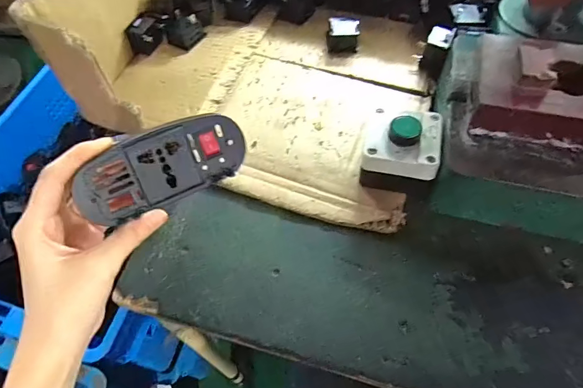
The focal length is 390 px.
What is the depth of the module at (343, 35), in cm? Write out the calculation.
Opposite edges: (342, 17), (342, 53)
Real size ≈ 4.7 cm
Apparent size = 53 - 17 = 36 px
Depth = focal length · real size / apparent size = 390 · 4.7 / 36 = 50.9 cm
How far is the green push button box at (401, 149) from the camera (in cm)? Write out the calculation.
Opposite edges: (407, 110), (407, 194)
Real size ≈ 8.2 cm
Apparent size = 194 - 110 = 84 px
Depth = focal length · real size / apparent size = 390 · 8.2 / 84 = 38.1 cm
